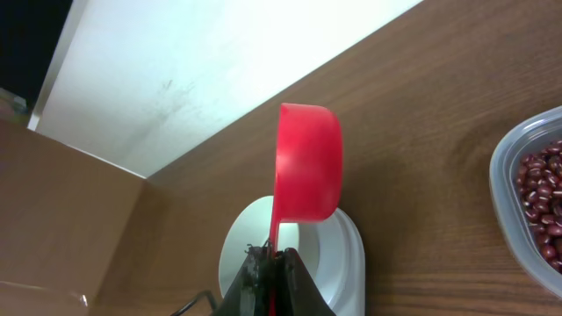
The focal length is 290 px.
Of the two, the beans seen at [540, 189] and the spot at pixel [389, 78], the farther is the spot at pixel [389, 78].
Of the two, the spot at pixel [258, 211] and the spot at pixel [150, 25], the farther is the spot at pixel [150, 25].
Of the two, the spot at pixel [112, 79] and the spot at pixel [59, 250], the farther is the spot at pixel [59, 250].
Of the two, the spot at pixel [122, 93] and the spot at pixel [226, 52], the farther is the spot at pixel [122, 93].
